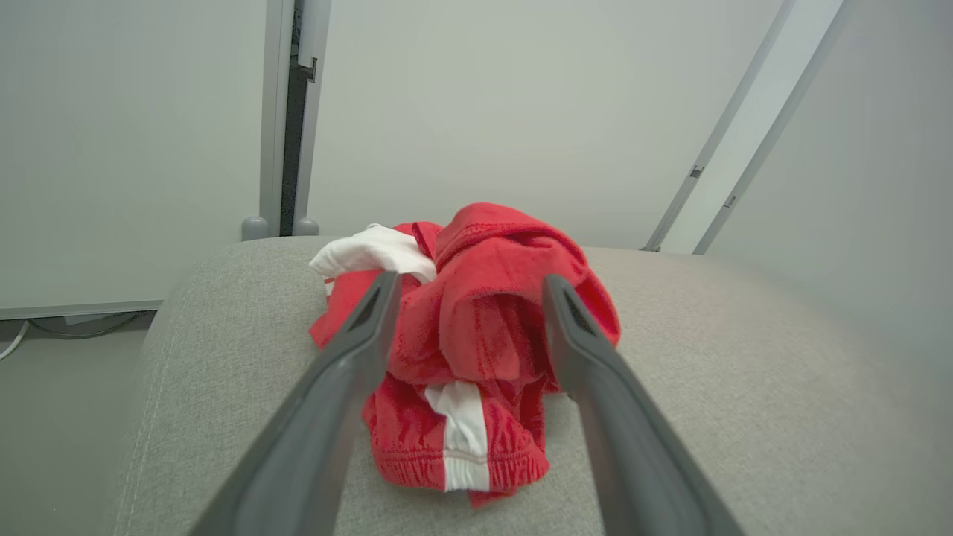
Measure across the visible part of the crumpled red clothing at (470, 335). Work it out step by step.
Actual size ≈ 14.5 cm
Edge pixels: (414, 222), (540, 477)
Apparent size = sqrt((540 - 414)^2 + (477 - 222)^2) = 284 px
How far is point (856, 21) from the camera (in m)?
0.668
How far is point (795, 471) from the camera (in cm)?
24.5
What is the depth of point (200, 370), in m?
0.228
